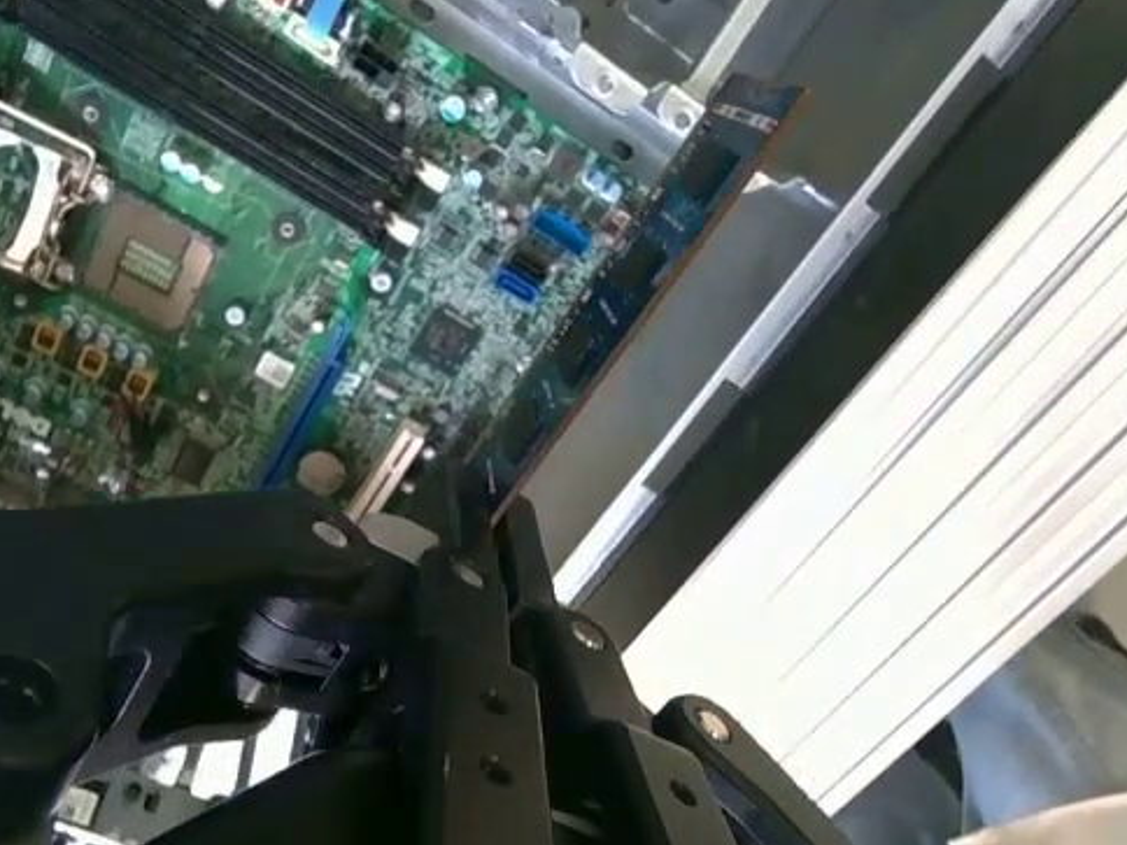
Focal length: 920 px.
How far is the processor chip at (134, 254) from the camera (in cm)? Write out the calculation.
Actual size ≈ 4.0 cm
Edges: (99, 235), (198, 290)
Size in the image = sqrt((198 - 99)^2 + (290 - 235)^2) = 113 px
Distance = focal length * actual size / size in the image = 920 * 4.0 / 113 = 32.6 cm
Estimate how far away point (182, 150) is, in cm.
32.2
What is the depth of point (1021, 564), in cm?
44.4
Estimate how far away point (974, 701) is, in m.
0.89
